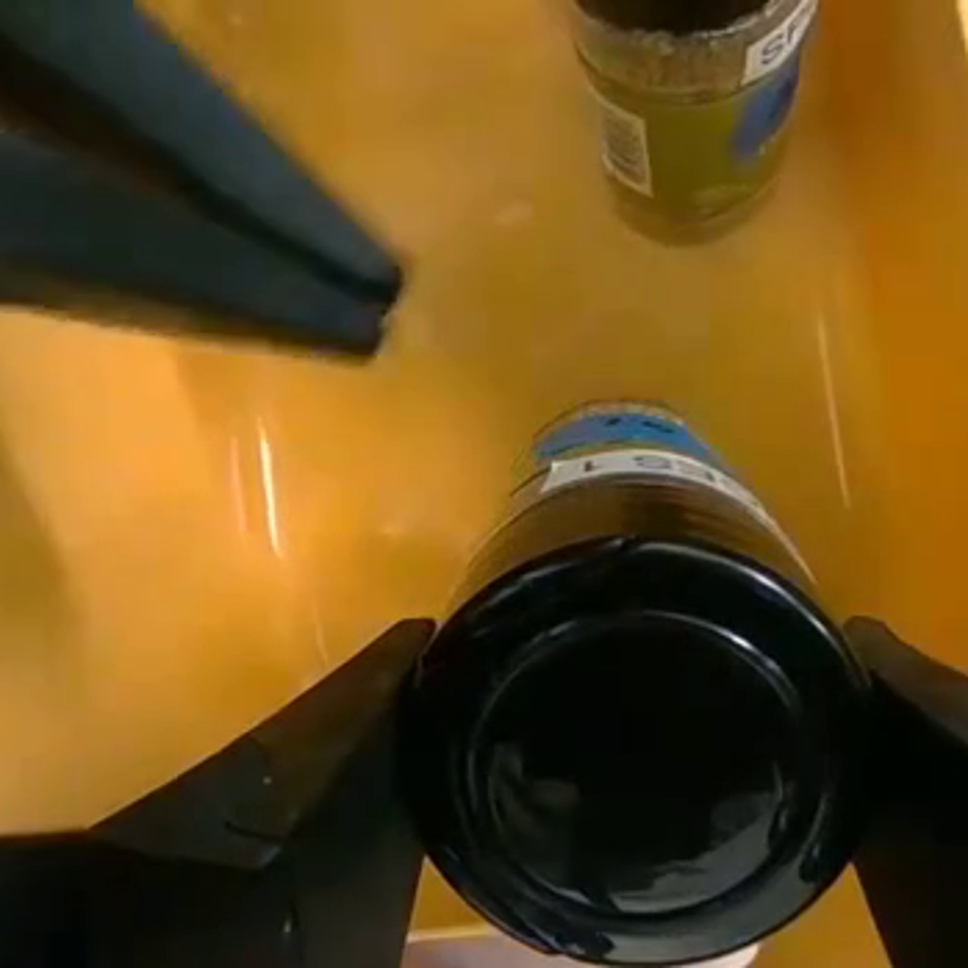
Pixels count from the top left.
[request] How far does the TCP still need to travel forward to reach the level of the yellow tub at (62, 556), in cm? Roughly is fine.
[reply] Around 5 centimetres forward.
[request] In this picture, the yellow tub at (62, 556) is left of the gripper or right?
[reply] From what I can see, left.
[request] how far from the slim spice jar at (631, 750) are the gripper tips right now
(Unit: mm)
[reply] Close to 27 millimetres.
